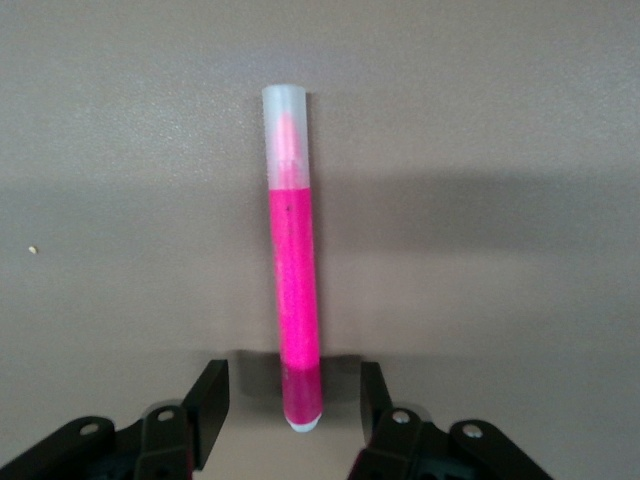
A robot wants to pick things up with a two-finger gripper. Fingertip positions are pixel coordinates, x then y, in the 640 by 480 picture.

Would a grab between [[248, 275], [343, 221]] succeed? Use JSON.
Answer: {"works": true}

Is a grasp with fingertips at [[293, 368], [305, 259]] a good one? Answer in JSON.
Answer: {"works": false, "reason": "too_narrow"}

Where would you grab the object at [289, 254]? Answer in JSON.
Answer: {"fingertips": [[250, 269], [344, 266]]}

